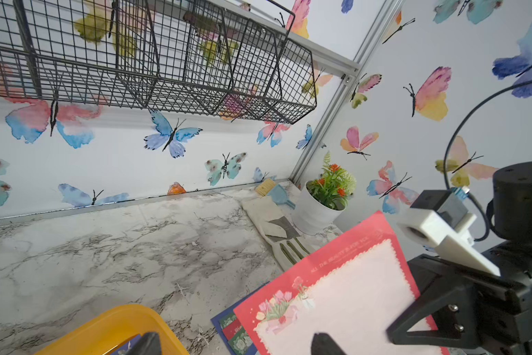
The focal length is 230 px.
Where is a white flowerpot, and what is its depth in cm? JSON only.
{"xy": [314, 217], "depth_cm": 65.5}
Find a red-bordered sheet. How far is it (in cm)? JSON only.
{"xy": [346, 291], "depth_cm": 20.8}
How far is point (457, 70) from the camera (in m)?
0.558
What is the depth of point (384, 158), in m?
0.709
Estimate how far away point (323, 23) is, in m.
0.559
